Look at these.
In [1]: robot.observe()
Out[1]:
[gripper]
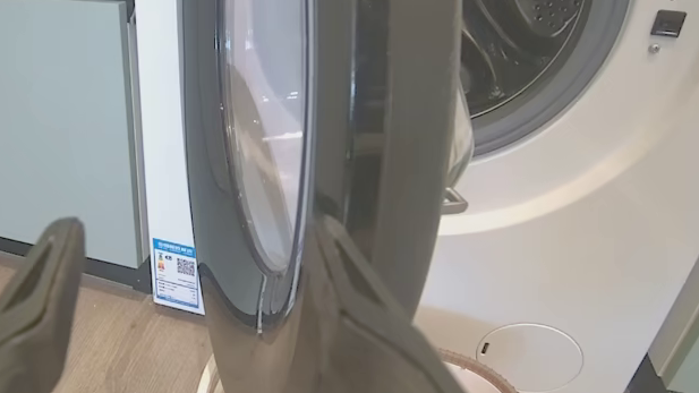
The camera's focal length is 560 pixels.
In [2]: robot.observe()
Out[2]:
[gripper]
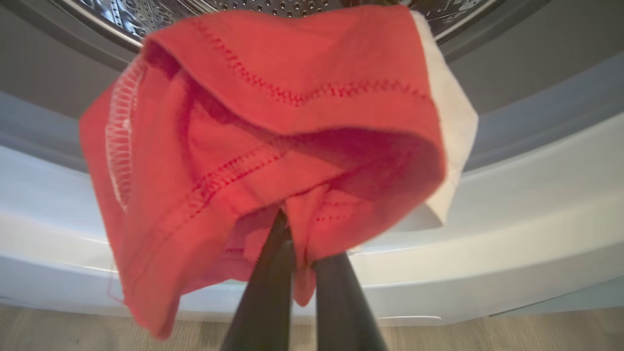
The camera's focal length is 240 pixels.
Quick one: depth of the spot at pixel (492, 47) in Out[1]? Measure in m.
0.567
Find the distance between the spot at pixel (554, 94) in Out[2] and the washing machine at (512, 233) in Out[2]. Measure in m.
0.088
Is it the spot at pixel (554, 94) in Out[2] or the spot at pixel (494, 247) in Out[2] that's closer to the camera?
spot at pixel (554, 94) in Out[2]
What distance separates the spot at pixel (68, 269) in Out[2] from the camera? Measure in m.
0.156
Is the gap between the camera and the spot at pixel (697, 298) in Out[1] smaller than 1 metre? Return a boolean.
true
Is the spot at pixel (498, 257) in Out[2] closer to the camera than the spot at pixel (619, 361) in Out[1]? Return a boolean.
true
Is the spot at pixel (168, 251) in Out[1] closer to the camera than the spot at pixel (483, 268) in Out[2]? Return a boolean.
false
